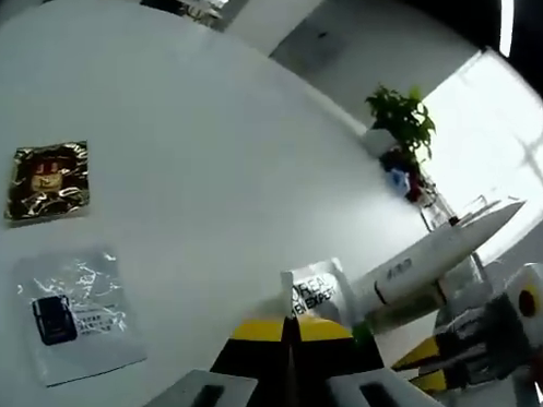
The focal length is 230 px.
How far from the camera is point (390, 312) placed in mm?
182

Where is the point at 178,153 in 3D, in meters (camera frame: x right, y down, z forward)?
(-0.081, -0.044, 0.187)

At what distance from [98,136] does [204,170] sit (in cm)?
9.9

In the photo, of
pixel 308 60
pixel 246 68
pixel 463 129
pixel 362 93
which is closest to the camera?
pixel 246 68

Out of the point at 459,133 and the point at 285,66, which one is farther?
the point at 285,66

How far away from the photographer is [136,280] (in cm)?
10.4

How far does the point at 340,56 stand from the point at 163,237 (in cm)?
302.9

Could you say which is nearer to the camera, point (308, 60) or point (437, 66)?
point (437, 66)

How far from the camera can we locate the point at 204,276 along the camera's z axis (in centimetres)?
13.4

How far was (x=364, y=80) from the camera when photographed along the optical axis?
2.230m

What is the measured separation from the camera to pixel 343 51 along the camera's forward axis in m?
2.320

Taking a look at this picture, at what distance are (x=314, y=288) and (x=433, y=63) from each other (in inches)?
110.77

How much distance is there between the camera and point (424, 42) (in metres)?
1.712

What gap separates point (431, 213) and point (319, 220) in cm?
143.7

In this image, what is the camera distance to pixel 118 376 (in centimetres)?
6.6

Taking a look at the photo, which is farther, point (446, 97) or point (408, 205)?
point (446, 97)

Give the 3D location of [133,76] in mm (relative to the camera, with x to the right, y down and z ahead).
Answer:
(-170, -157, 215)

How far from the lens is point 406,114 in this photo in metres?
0.811

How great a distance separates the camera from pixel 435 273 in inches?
5.94

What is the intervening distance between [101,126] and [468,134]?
259.0cm

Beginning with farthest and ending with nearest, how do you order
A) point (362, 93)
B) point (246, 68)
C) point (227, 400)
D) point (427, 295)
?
point (362, 93)
point (246, 68)
point (427, 295)
point (227, 400)

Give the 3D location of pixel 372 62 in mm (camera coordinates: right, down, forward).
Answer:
(1127, -1658, 2137)

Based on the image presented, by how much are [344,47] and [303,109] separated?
2543 mm
